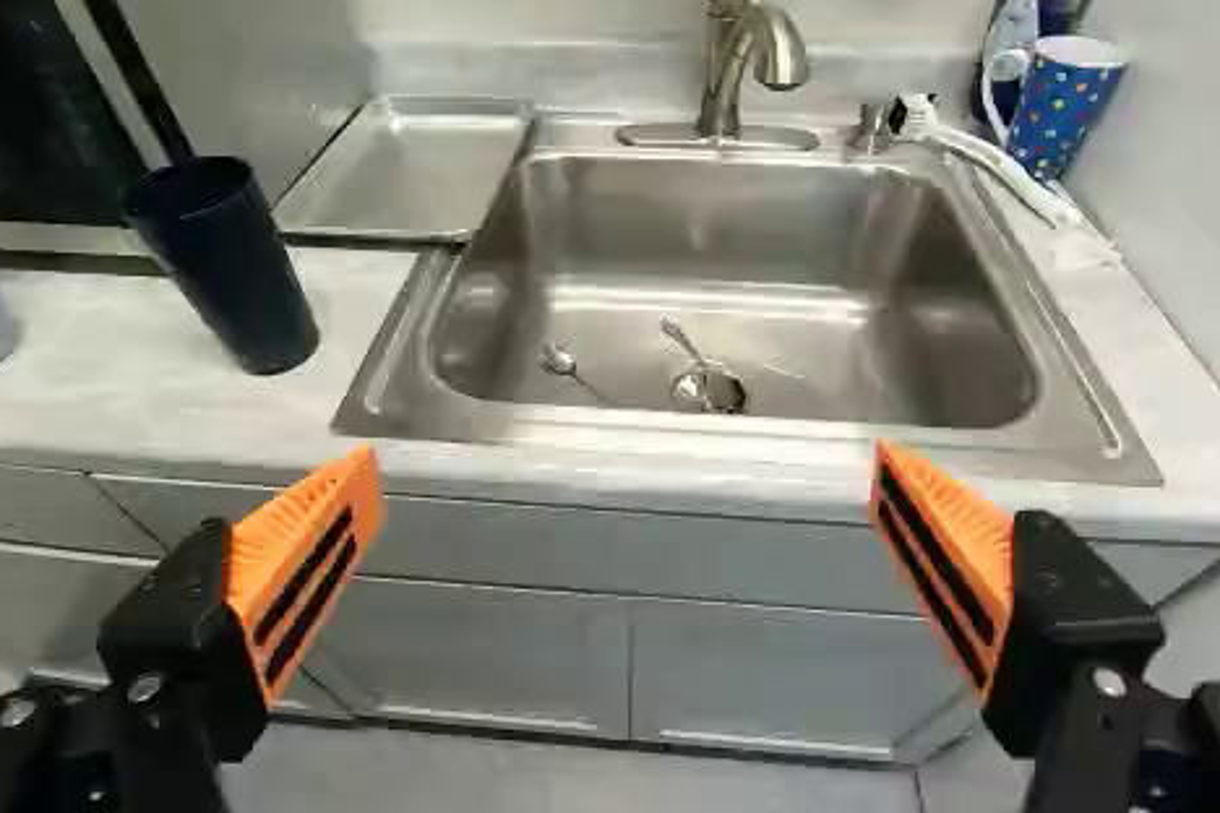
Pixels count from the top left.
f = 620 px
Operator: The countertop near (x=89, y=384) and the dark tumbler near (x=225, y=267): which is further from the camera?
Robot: The countertop.
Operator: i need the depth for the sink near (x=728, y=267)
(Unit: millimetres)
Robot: Approx. 812 mm.
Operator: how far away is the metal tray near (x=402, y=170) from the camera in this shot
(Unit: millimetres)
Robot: Approx. 712 mm.
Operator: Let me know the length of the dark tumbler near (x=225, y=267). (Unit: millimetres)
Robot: Approx. 171 mm.
